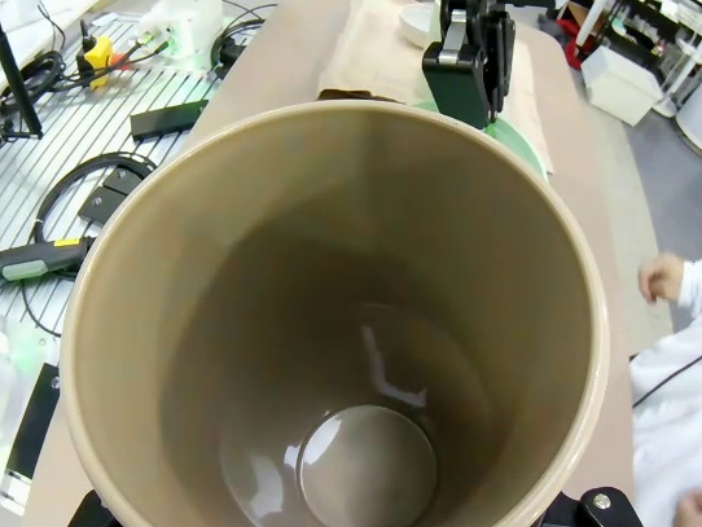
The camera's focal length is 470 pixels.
Prompt: Would the spot at pixel 675,112 be more than 1 m from the camera in this shot? (Y/N)
Response: Y

Prompt: The spot at pixel 191,56 is how far from the spot at pixel 139,269? In metres, please.
Response: 0.916

Prompt: Tell me how far into the scene the spot at pixel 207,171 sits, measured from the camera. In metres, please.
Response: 0.104

Prompt: What's the z-distance of the spot at pixel 139,269 from the camera? In metres, please.
Response: 0.099

